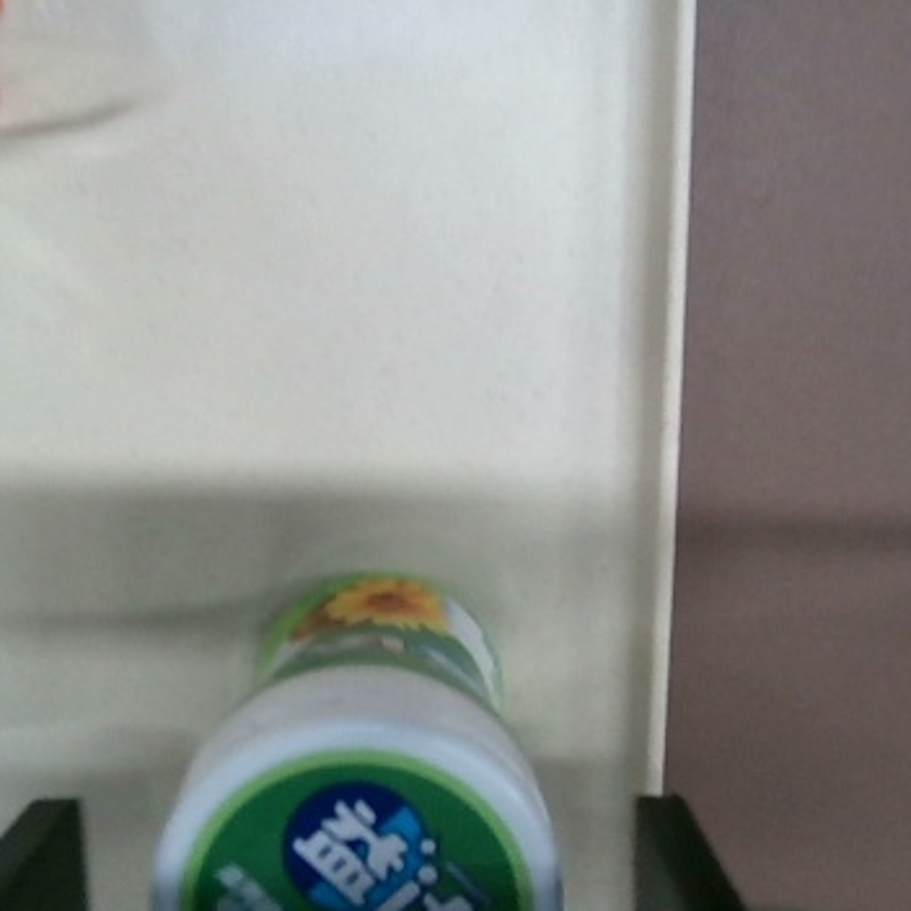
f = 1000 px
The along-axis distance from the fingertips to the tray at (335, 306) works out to 54 mm.
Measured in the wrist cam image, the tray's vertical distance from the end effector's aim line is 80 mm up.
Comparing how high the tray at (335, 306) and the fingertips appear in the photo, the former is higher.
